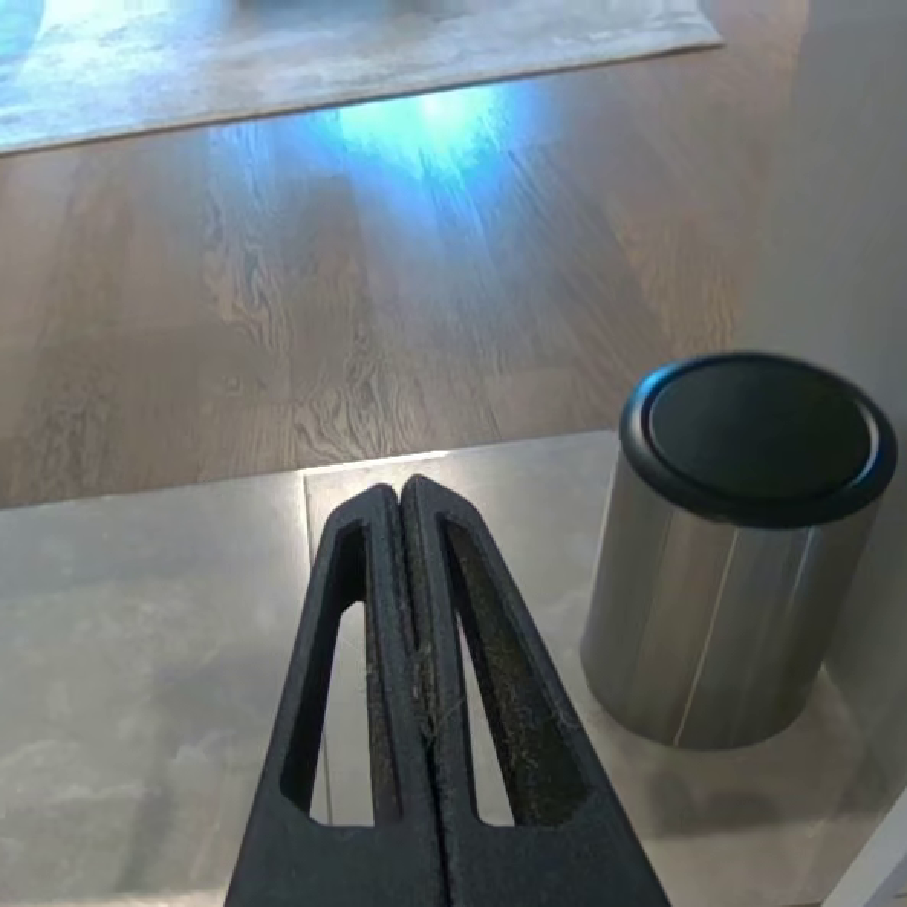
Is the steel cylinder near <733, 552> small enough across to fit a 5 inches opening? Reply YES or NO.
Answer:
NO
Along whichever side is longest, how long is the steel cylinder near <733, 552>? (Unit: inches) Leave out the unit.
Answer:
14.0
